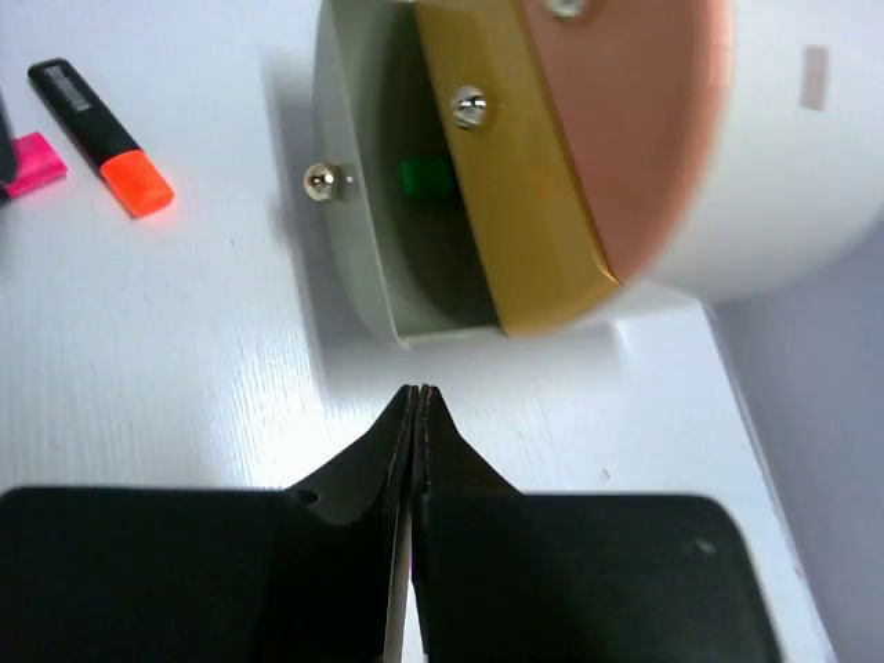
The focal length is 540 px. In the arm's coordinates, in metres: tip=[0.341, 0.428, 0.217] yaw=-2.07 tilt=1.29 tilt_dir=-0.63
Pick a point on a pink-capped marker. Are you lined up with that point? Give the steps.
Pink-capped marker: at (42, 166)
Where the gripper would land if it went straight down: (293, 478)
Offset right in the image ~ -0.158 m
Offset up in the image ~ 0.158 m
Image right, in the arm's axes = (cos(yaw), sin(yaw)) = (cos(-2.07), sin(-2.07)) = (-0.479, -0.878)
Image up, in the arm's axes = (-sin(yaw), cos(yaw)) = (0.878, -0.479)
Move = offset right * image right + offset up * image up = -0.158 * (-0.479, -0.878) + 0.158 * (0.878, -0.479) = (0.214, 0.063) m
Goal = tip + move = (0.341, 0.428) + (0.214, 0.063) = (0.555, 0.491) m
Length of the move = sqrt(0.214**2 + 0.063**2) = 0.223 m
Lined up (within 0.02 m)? 0.223 >= 0.02, so no
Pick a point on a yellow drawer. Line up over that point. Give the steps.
Yellow drawer: at (544, 265)
Where the gripper would land if it went straight down: (293, 478)
Offset right in the image ~ 0.081 m
Offset up in the image ~ 0.085 m
Image right, in the arm's axes = (cos(yaw), sin(yaw)) = (cos(-2.07), sin(-2.07)) = (-0.479, -0.878)
Image up, in the arm's axes = (-sin(yaw), cos(yaw)) = (0.878, -0.479)
Move = offset right * image right + offset up * image up = 0.081 * (-0.479, -0.878) + 0.085 * (0.878, -0.479) = (0.036, -0.112) m
Goal = tip + move = (0.341, 0.428) + (0.036, -0.112) = (0.377, 0.316) m
Length of the move = sqrt(0.036**2 + (-0.112)**2) = 0.118 m
Already lined up (within 0.02 m)? 0.118 >= 0.02, so no
